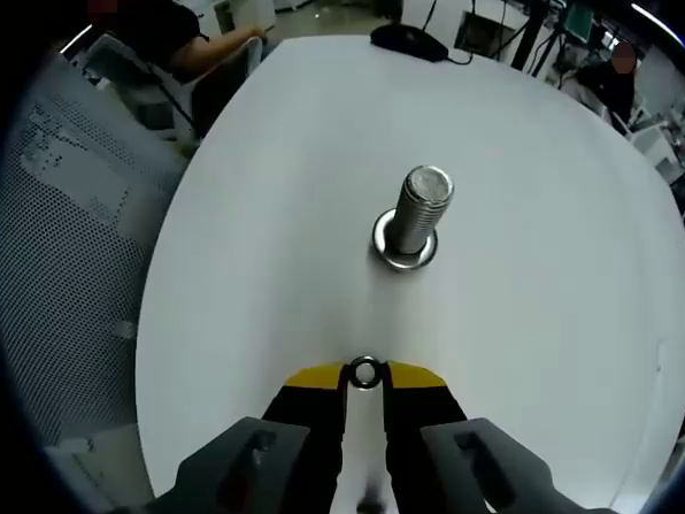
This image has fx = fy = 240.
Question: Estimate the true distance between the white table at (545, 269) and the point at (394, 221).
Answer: 13.2 centimetres

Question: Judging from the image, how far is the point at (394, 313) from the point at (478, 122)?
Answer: 20.0 centimetres

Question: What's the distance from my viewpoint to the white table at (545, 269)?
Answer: 13.5 centimetres

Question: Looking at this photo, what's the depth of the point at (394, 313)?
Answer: 13.3 centimetres

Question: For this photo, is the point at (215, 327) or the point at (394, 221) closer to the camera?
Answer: the point at (394, 221)

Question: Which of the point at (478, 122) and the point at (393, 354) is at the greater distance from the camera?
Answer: the point at (478, 122)

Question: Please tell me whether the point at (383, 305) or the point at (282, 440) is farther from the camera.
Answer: the point at (383, 305)

